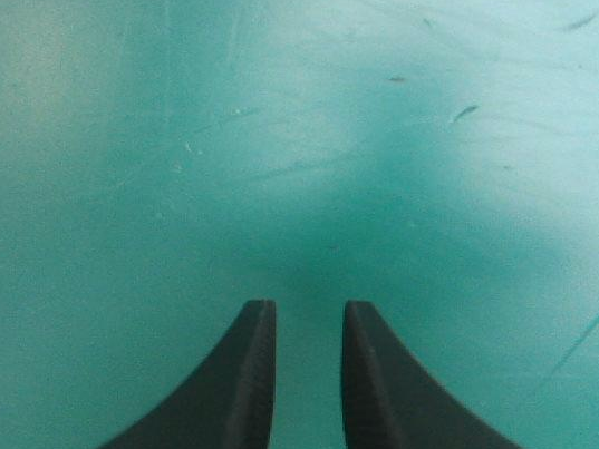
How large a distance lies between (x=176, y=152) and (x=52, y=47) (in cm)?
4.3

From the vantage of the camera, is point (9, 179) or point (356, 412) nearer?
point (356, 412)

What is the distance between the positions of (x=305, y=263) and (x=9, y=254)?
0.089 m

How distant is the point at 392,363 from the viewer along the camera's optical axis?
92 mm

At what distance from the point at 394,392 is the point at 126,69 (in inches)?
4.28

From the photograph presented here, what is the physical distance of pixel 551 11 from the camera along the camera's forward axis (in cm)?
12.7

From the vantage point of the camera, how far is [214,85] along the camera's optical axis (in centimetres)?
14.2

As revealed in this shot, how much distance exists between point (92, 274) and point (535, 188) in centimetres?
12.5

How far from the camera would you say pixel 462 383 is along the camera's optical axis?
6.04 inches

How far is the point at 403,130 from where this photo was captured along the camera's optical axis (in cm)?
13.9

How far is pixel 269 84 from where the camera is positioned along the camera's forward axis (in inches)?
5.48

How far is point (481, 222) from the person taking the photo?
0.465ft

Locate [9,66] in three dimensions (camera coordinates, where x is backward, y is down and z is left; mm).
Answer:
(-152, -44, 80)

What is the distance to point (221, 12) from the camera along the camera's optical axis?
13.7 cm

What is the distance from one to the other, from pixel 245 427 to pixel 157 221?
0.292ft

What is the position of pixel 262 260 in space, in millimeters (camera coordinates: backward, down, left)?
(-154, 10, 10)

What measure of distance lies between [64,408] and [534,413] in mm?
139

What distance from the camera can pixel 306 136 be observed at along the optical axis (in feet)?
0.468

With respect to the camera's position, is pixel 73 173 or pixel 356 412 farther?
pixel 73 173

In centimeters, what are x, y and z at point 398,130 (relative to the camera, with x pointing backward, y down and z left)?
(-13.9, -2.4, -2.5)
